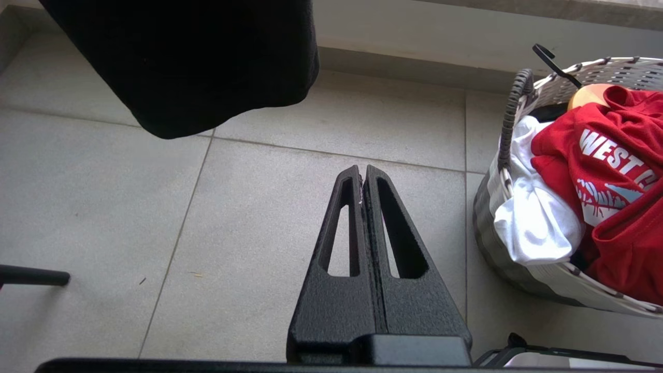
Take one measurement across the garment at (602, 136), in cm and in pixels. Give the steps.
True span ~ 11.9 cm
Edges: (580, 106), (643, 191)
Span in pixels = sqrt((643 - 580)**2 + (191 - 106)**2) = 106 px
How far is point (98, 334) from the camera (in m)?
0.62
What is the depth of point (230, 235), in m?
0.69
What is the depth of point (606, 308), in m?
0.41
